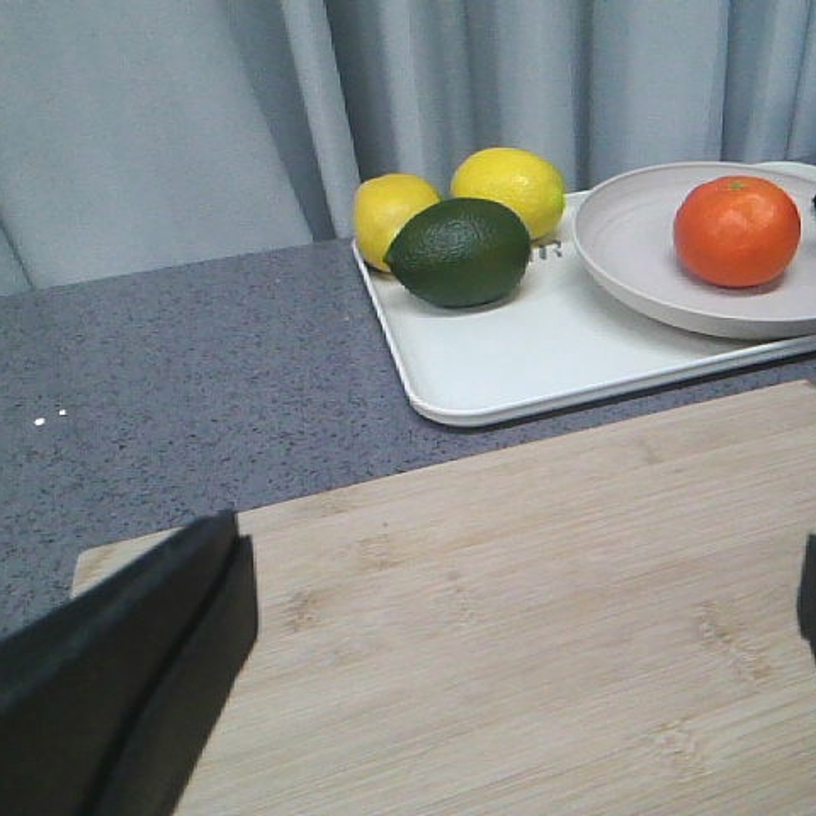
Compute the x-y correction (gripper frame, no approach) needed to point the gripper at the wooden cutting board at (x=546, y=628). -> right 0.009 metres, down 0.107 metres
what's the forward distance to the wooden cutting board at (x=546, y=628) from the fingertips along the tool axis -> 0.137 metres
